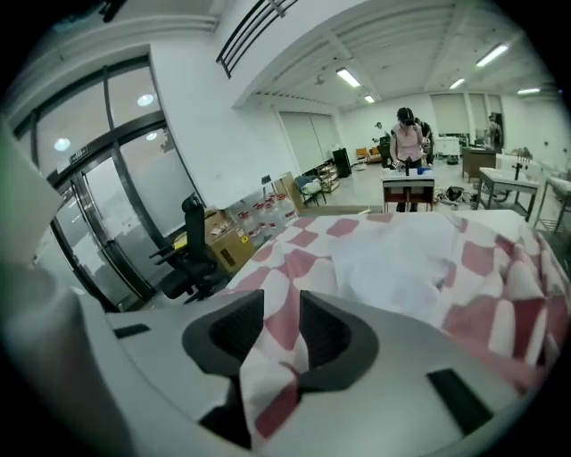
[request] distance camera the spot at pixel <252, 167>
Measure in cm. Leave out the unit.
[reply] 243.7
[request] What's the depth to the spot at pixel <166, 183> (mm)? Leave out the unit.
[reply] 1680
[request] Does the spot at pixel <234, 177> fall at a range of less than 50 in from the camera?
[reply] No.
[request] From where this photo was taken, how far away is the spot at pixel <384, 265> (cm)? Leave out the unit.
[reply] 19.9
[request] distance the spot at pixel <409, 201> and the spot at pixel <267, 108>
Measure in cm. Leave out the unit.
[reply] 329.4
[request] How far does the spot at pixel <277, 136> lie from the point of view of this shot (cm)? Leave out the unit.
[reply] 276.9
